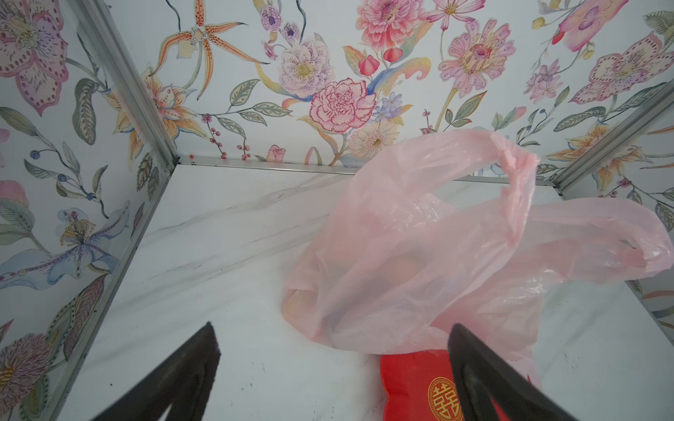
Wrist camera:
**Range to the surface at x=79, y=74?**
39.3 centimetres.

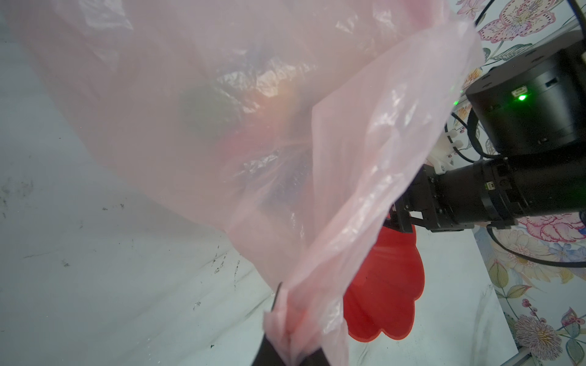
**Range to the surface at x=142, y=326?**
18.7 centimetres.

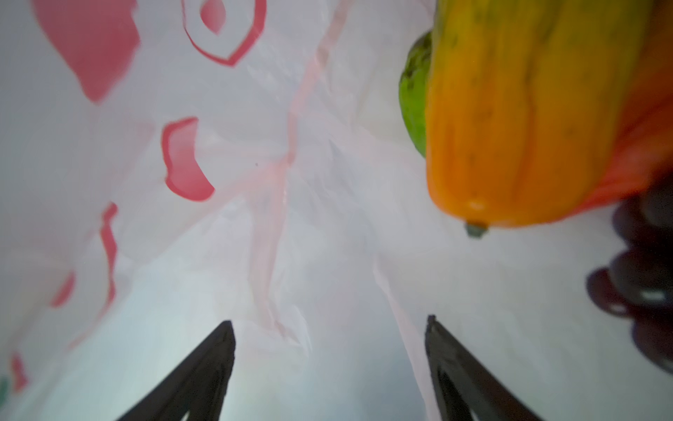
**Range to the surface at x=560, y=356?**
13.2 centimetres.

